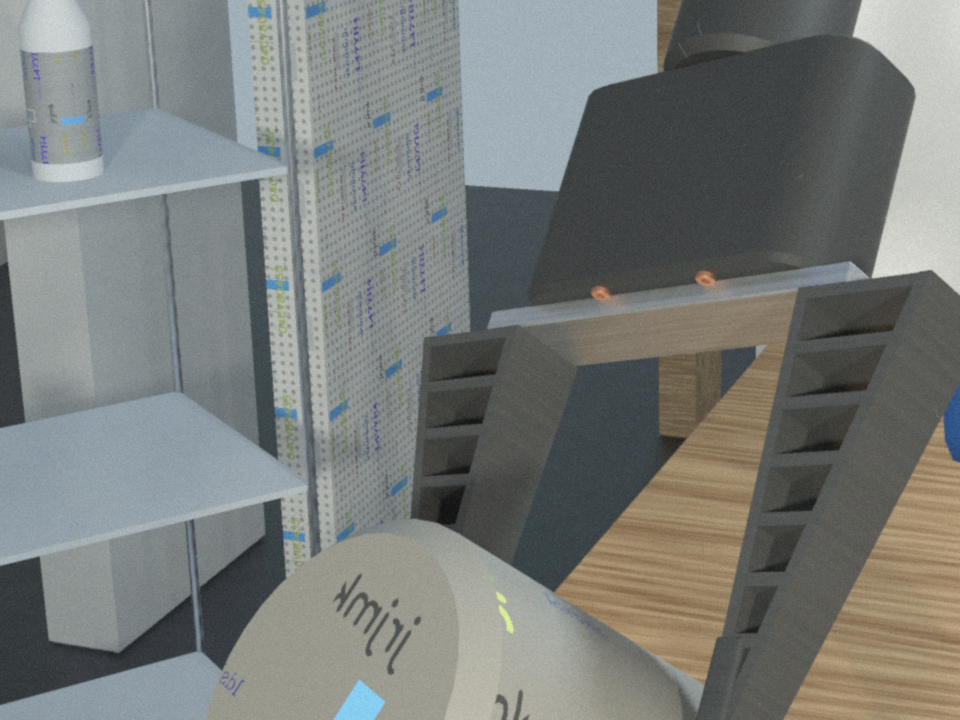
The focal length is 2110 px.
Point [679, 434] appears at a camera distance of 3.63 m.
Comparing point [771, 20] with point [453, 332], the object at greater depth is point [453, 332].
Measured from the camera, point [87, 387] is 2.79 m away.
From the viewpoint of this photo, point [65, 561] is 2.90 m away.
